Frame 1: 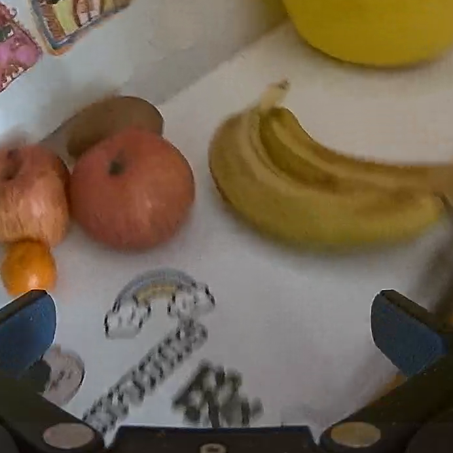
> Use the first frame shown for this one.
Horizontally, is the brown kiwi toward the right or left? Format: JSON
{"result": "left"}
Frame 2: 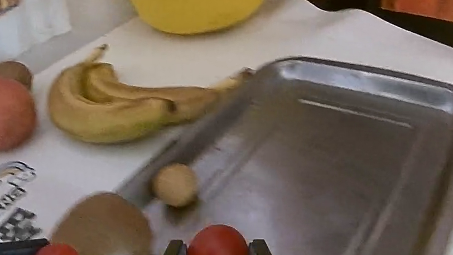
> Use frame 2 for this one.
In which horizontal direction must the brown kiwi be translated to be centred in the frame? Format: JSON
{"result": "right"}
